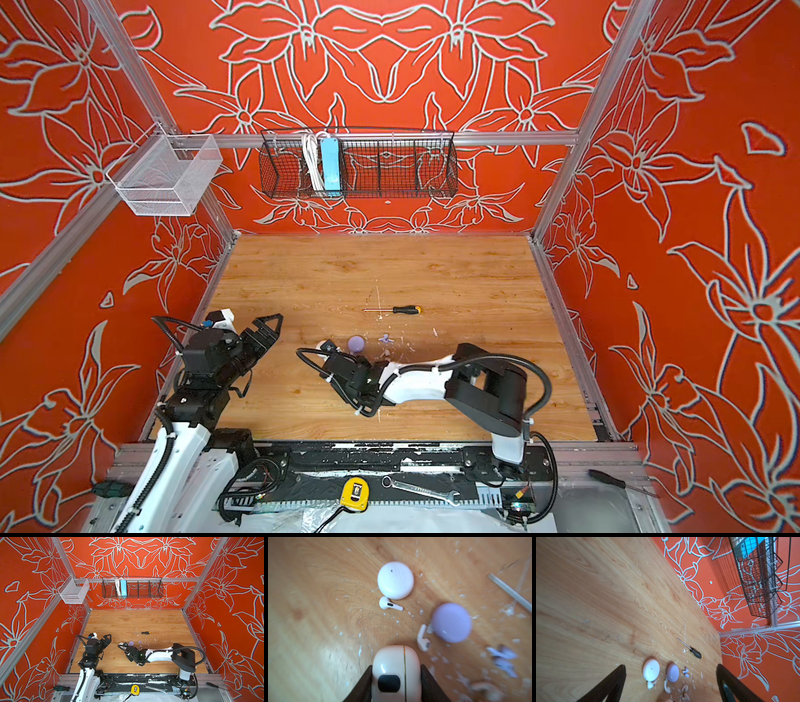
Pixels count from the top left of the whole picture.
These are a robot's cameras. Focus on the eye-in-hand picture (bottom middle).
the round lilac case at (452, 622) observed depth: 11.6 centimetres
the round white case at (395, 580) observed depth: 11.9 centimetres
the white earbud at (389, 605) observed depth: 11.8 centimetres
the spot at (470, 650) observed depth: 13.1 centimetres
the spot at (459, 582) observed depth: 15.3 centimetres
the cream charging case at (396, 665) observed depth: 7.8 centimetres
